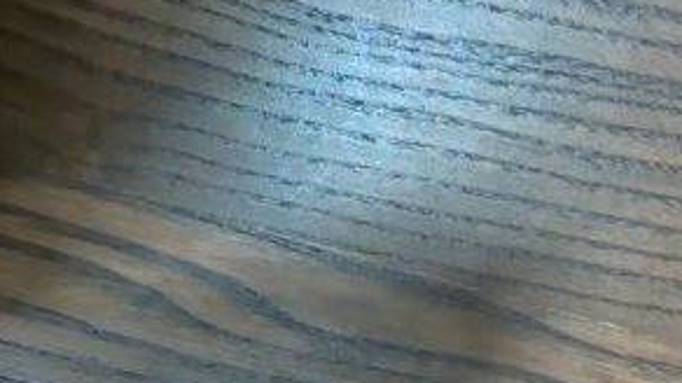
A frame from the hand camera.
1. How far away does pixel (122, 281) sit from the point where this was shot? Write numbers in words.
thirteen centimetres
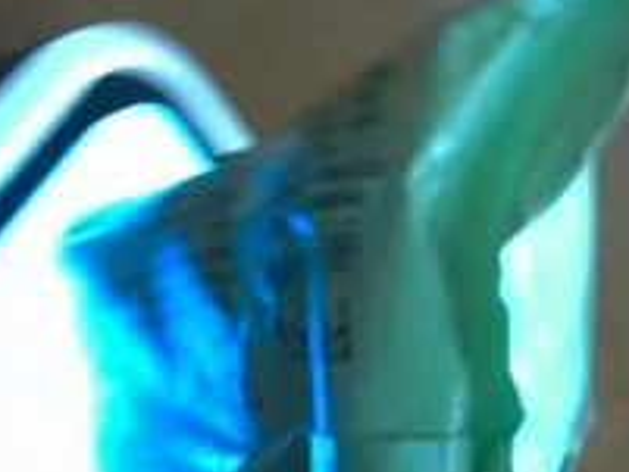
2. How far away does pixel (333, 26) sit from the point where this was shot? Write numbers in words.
twenty-four centimetres
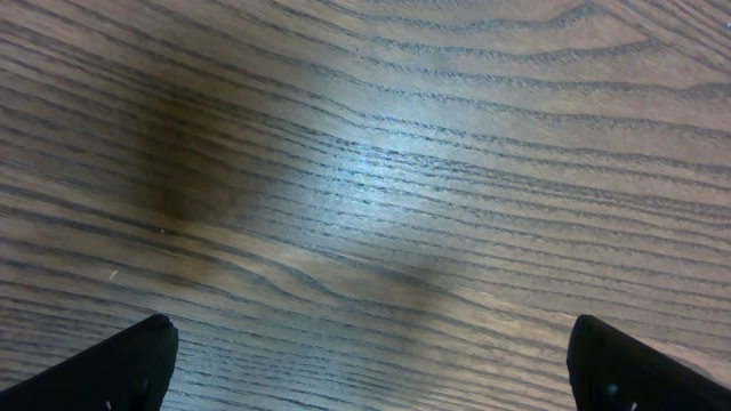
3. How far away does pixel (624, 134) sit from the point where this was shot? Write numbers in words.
fifteen centimetres
